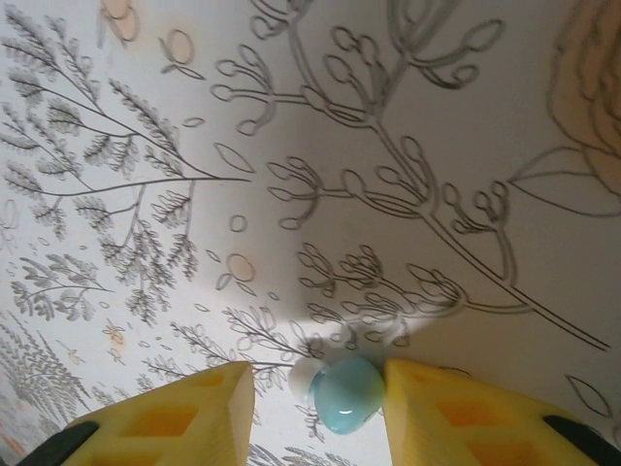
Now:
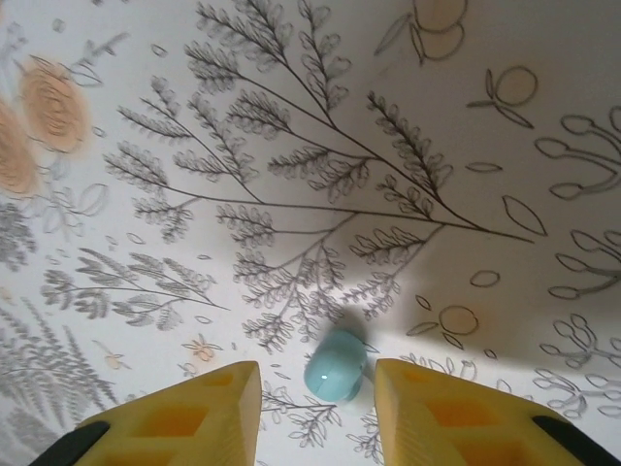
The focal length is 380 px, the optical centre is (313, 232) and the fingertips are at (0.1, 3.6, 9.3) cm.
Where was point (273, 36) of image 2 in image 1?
[44, 50]
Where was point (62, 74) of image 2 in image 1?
out of view
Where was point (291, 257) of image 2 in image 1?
[126, 234]
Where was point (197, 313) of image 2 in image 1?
[98, 299]
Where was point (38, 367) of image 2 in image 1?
[37, 373]
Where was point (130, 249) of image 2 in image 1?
[44, 252]
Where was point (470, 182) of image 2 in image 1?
[191, 137]
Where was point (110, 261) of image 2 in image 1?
[38, 265]
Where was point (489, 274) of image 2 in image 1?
[238, 218]
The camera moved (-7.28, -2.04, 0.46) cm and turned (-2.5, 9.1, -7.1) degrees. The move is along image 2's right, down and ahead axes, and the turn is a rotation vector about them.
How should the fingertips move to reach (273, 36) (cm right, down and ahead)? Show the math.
Same point in image 1: (44, 50)
Lens distortion: small
Corrected for the turn = (44, 50) rotated by (2.5, -9.1, 7.1) degrees = (-36, -40)
Parallax in x = -36 − 273 = -309 px
Pixels from centre = -36 − 313 = -349 px
Depth = (focal length × move right − pixels from centre × move ahead) / parallax = (380 × (-7.28) − (-349) × 0.46) / (-309) = (-2766.4 − (-160.54)) / (-309) = -2605.86 / (-309) = 8.4 cm
Right of the camera = (x − centre x) × depth / focal length = (273 − 313) × 8.4 / 380 = -0.9 cm
Down from the camera = (y − centre y) × depth / focal length = (36 − 232) × 8.4 / 380 = -4.3 cm
Offset = (right, down, depth) − fingertips = (-0.9, -4.3, 8.4) − (0.1, 3.6, 9.3) = (-1.0, -7.9, -0.9) cm
Between the fingers? no
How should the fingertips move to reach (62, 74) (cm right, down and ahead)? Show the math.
Same point in image 1: out of view, so can't triangulate
Estimated depth ≈ 11.4 cm
Right of the camera = (x − centre x) × depth / focal length = (62 − 313) × 11.4 / 380 = -7.5 cm
Down from the camera = (y − centre y) × depth / focal length = (74 − 232) × 11.4 / 380 = -4.7 cm
Offset = (right, down, depth) − fingertips = (-7.5, -4.7, 11.4) − (0.1, 3.6, 9.3) = (-7.6, -8.3, 2.1) cm
Between the fingers? no
